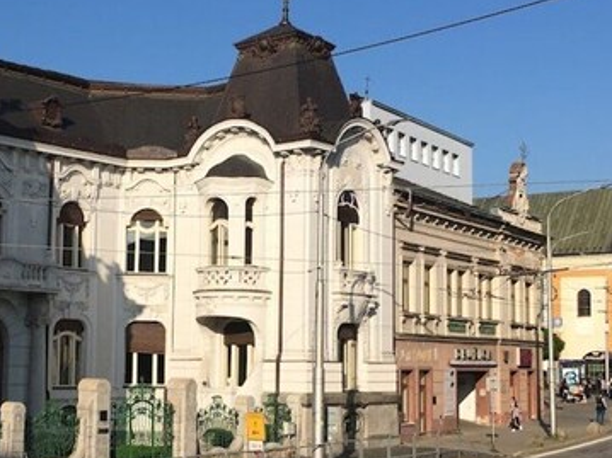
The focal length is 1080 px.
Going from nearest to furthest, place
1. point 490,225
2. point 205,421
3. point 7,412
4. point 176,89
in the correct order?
point 7,412, point 205,421, point 176,89, point 490,225

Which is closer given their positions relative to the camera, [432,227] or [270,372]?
[270,372]

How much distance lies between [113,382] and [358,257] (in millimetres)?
9304

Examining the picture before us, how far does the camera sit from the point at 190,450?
27.8 metres

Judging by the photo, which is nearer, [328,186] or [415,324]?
[328,186]

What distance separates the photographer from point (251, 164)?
34.5m

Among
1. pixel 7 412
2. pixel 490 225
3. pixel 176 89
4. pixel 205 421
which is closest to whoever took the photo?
pixel 7 412

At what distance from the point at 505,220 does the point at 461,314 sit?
6.60m

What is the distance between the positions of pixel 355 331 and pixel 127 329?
765cm

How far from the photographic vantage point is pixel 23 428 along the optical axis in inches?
946

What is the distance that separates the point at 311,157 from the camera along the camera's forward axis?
112 ft

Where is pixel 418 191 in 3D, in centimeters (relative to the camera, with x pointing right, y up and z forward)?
(434, 144, 4287)

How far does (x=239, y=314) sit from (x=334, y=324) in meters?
3.21

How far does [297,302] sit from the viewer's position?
3355 centimetres

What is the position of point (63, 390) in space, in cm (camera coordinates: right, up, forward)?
(-733, -492, 3197)

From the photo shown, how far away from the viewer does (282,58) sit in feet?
118

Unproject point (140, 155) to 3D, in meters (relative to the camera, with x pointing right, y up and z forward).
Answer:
(-5.39, 2.40, 34.92)

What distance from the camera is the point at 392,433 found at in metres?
37.4

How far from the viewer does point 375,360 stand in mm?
36830

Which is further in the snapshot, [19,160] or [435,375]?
[435,375]

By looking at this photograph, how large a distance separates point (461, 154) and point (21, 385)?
4688cm

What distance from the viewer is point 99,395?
25.7 metres

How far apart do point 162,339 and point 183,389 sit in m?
6.84
